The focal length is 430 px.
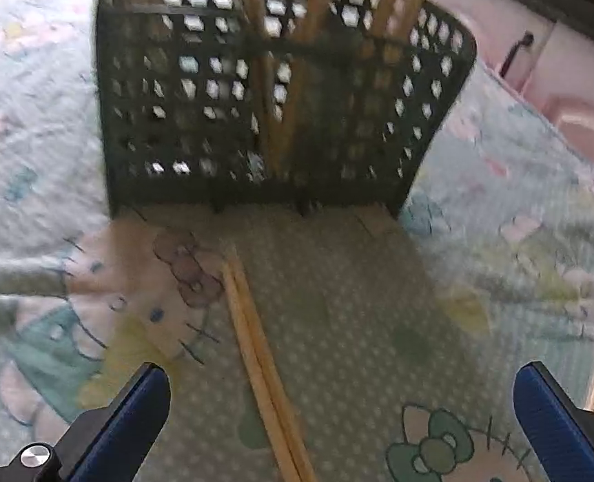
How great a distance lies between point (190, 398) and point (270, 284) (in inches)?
2.69

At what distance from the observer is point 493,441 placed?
161 millimetres

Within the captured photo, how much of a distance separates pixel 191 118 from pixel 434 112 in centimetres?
12.5

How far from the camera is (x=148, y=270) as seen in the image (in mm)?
190

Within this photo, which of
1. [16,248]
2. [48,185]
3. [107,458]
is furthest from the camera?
[48,185]

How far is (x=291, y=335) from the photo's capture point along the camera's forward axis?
0.182 metres

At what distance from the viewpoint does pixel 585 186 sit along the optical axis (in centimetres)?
35.6

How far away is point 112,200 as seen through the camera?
0.207 meters

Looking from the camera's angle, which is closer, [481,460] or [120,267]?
[481,460]

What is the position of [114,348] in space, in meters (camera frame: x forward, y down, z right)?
(0.160, 0.043, -0.076)

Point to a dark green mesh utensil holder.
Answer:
[271, 104]

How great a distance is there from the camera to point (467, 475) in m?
0.148

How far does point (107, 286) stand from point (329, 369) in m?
0.106

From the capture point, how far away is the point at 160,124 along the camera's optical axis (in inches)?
7.38

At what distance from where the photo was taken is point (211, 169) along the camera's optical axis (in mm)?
215

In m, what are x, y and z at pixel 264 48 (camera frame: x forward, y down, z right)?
(0.169, -0.082, -0.015)

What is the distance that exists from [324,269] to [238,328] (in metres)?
0.059

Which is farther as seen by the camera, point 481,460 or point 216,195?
point 216,195
